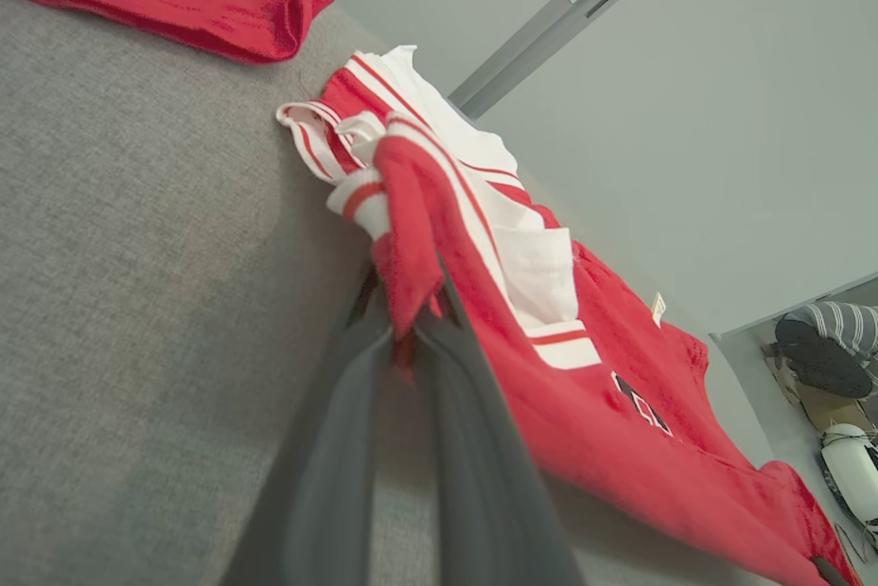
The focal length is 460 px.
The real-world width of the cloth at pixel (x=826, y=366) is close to 0.25 metres.
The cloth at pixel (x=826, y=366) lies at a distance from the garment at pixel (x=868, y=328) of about 0.26 metres.
